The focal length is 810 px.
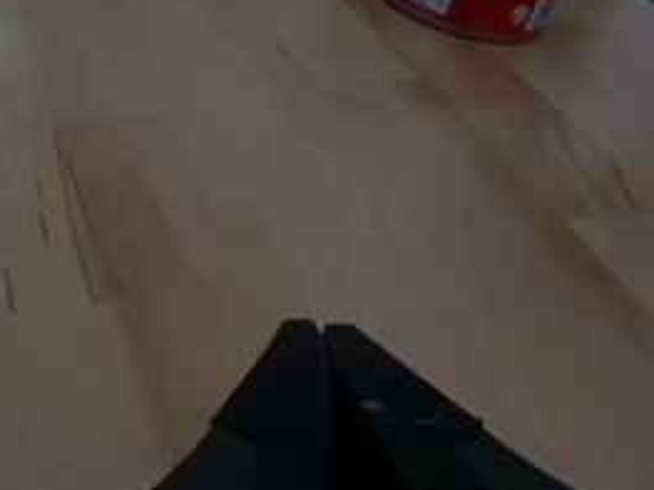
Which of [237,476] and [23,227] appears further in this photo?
[23,227]

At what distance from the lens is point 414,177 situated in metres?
0.241

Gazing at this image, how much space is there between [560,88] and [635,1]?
14.9 centimetres

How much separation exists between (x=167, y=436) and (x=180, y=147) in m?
0.096

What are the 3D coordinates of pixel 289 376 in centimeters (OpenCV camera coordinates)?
(-0.4, 1.4, 8.6)

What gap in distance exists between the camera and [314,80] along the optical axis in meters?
0.273

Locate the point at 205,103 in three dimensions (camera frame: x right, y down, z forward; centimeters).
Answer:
(-3.8, -4.3, 24.2)

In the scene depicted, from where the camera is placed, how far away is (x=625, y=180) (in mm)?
275

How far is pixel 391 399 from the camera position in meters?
0.082

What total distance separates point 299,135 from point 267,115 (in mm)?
13

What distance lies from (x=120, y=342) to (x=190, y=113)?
0.095 m

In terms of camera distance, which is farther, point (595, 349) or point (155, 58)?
point (155, 58)

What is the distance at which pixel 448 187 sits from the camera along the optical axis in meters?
0.243

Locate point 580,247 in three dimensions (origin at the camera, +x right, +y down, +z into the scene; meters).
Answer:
(0.072, 0.001, 0.237)

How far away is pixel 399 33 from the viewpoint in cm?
32.1

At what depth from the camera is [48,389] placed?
0.488ft

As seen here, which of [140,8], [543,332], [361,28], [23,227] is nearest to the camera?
[23,227]

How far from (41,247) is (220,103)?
0.087 meters

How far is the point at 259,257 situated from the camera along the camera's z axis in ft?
0.640

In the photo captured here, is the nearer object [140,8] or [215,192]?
[215,192]

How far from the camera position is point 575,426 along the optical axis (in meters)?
0.181

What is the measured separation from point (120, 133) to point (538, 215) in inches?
4.87

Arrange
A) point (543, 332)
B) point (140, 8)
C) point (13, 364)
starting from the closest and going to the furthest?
point (13, 364) → point (543, 332) → point (140, 8)
